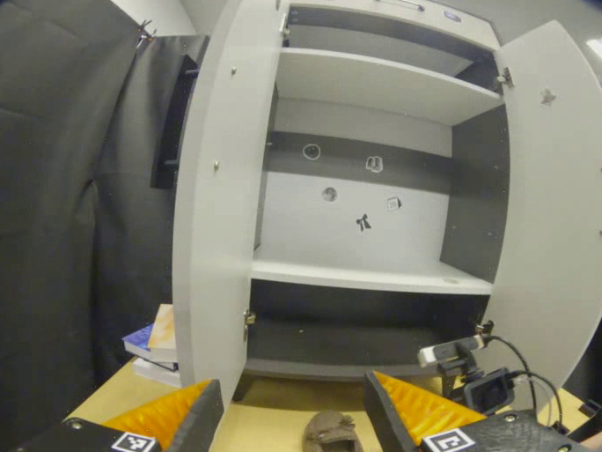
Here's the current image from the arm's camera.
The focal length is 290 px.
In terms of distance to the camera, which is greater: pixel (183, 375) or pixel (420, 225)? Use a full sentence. Between pixel (183, 375) and pixel (420, 225), the greater distance from the camera belongs to pixel (420, 225).
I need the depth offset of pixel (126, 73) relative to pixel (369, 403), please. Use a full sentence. Relative to the camera, pixel (126, 73) is deeper than pixel (369, 403) by 0.779 m.
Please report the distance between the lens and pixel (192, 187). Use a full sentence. The depth of pixel (192, 187) is 0.171 m.
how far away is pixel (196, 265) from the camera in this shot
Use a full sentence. Relative to the camera, pixel (196, 265) sits at a depth of 0.187 m.
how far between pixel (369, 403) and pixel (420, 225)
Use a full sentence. The real-world distance between pixel (369, 403) and pixel (420, 225) is approximately 0.670 m.
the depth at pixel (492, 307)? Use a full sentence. Pixel (492, 307) appears at a camera distance of 0.444 m.
